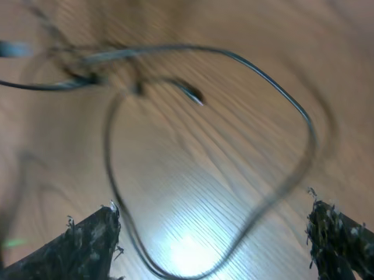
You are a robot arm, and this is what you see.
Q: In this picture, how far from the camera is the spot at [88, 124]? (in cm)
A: 41.9 cm.
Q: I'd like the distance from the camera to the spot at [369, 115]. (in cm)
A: I'd estimate 22.7 cm.
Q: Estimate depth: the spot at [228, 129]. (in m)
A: That's 0.296 m.
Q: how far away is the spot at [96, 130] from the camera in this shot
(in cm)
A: Somewhere near 40.7 cm.
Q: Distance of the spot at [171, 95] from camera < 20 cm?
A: No
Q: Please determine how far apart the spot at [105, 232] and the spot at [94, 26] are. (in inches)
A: approx 17.8 in
